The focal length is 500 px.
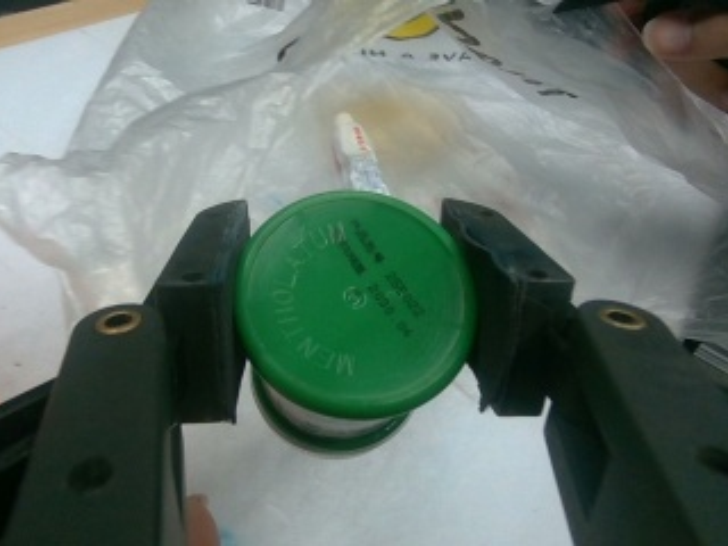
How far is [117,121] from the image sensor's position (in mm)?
222

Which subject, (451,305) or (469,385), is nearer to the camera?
(451,305)

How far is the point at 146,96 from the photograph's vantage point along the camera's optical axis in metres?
0.23

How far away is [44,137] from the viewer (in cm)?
29.5

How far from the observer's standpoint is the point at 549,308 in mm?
68

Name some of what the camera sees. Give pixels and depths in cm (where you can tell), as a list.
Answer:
- bag (178, 123)
- jar (353, 301): 7.2 cm

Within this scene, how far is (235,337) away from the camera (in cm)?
7.1

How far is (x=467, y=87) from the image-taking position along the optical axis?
42.4 centimetres

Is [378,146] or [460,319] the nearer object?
[460,319]

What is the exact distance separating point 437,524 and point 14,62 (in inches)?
16.15

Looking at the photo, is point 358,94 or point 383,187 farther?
point 358,94

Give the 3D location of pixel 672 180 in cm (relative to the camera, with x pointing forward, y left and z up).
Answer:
(39.2, -23.0, 6.9)

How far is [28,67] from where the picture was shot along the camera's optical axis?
34.0 cm

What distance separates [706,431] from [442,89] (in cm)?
40.4

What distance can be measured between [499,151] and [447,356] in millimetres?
328

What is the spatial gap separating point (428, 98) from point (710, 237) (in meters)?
0.22

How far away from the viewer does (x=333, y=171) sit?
12.60 inches

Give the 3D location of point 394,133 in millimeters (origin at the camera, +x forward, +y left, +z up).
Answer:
(363, -21, 102)
